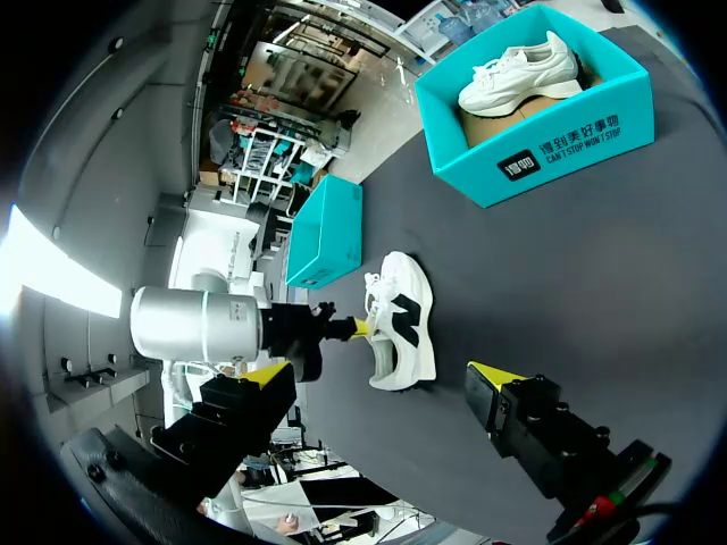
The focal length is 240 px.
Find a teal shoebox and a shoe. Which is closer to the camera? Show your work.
Teal shoebox: at (531, 152), depth ≈ 24.0 cm
Shoe: at (400, 300), depth ≈ 45.0 cm
Comparison: 24.0 < 45.0
Answer: teal shoebox
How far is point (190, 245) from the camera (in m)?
3.64
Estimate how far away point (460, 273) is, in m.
0.42
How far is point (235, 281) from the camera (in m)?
3.57
